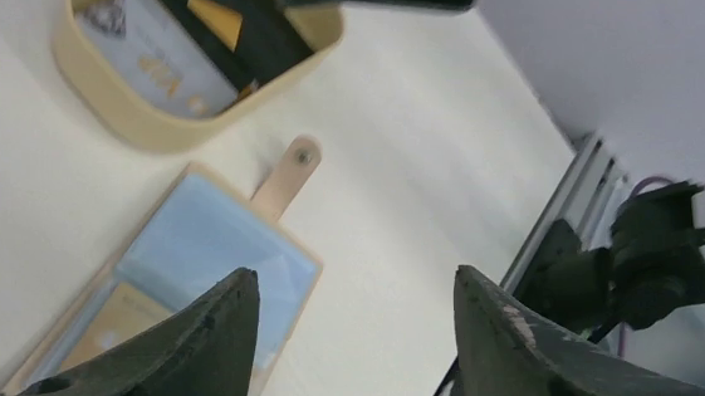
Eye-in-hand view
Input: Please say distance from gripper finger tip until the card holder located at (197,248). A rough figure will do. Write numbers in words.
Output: Sixteen centimetres.
